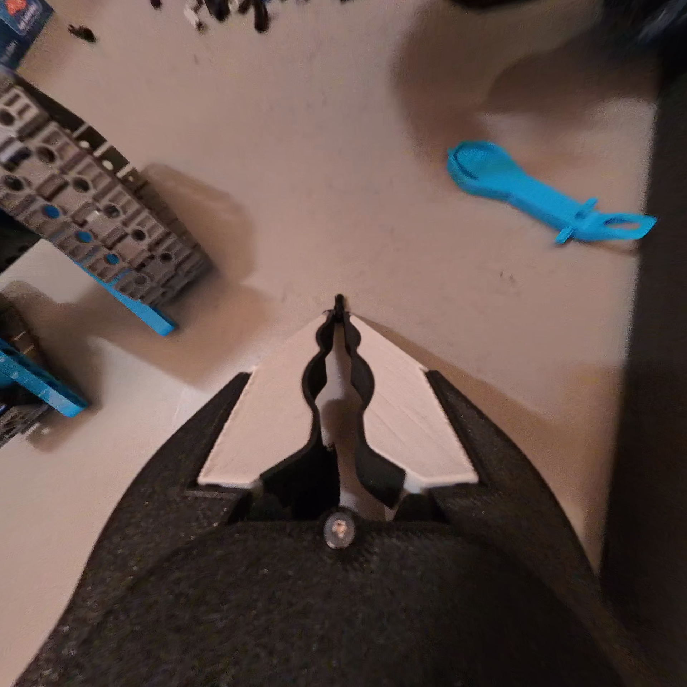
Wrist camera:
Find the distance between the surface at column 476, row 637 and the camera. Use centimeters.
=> Somewhere near 4.0 centimeters.
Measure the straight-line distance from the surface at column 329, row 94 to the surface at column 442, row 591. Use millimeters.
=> About 244 millimeters apart.
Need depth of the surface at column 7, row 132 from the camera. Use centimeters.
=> That's 10.3 centimeters.
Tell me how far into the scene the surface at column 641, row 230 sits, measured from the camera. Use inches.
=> The depth is 4.9 inches.
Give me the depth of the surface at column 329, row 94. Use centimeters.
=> Estimated at 18.5 centimeters.
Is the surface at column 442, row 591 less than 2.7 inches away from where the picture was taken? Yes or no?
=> yes
